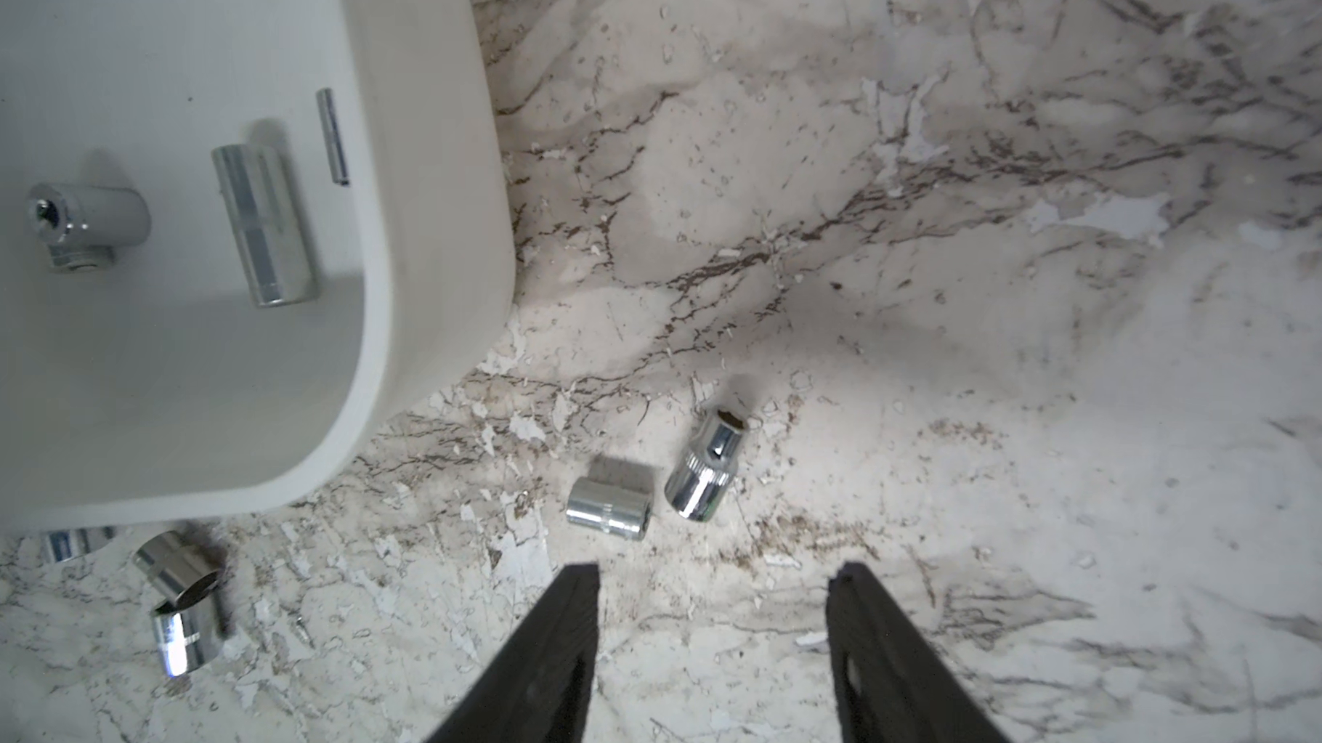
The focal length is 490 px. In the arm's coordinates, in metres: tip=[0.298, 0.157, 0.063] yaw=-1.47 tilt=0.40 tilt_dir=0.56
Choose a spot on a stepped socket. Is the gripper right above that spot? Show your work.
Stepped socket: at (705, 465)
Where the gripper would land: (730, 491)
Gap right in the image ≈ -0.007 m
Gap up in the image ≈ 0.008 m
Image right, in the arm's axes = (cos(yaw), sin(yaw)) = (cos(-1.47), sin(-1.47)) = (0.101, -0.995)
Image up, in the arm's axes = (-sin(yaw), cos(yaw)) = (0.995, 0.101)
Move = gap right * image right + gap up * image up = -0.007 * (0.101, -0.995) + 0.008 * (0.995, 0.101) = (0.007, 0.008) m
New position = tip + move = (0.298, 0.157) + (0.007, 0.008) = (0.305, 0.165) m
Distance to move = sqrt(0.007^2 + 0.008^2) = 0.011 m
Lined up (within 0.02 m)? 0.011 < 0.02, so yes
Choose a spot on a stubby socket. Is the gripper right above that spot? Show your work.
Stubby socket: at (611, 506)
Where the gripper would land: (730, 491)
Gap right in the image ≈ -0.037 m
Gap up in the image ≈ -0.009 m
Image right, in the arm's axes = (cos(yaw), sin(yaw)) = (cos(-1.47), sin(-1.47)) = (0.101, -0.995)
Image up, in the arm's axes = (-sin(yaw), cos(yaw)) = (0.995, 0.101)
Move = gap right * image right + gap up * image up = -0.037 * (0.101, -0.995) + (-0.009) * (0.995, 0.101) = (-0.013, 0.036) m
New position = tip + move = (0.298, 0.157) + (-0.013, 0.036) = (0.285, 0.193) m
Distance to move = sqrt((-0.013)^2 + 0.036^2) = 0.038 m
Lined up (within 0.02 m)? 0.038 >= 0.02, so no
